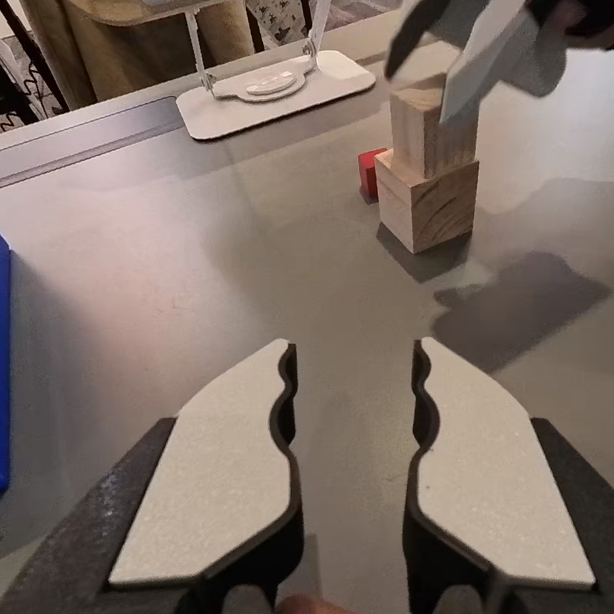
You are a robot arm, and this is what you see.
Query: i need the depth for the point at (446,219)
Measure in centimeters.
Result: 28 cm
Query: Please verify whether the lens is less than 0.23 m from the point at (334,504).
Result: yes
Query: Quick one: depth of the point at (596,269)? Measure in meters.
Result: 0.24 m
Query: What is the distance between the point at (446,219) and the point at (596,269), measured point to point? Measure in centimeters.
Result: 10 cm
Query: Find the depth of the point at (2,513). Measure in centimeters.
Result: 22 cm
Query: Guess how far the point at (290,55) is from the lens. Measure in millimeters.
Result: 663 mm
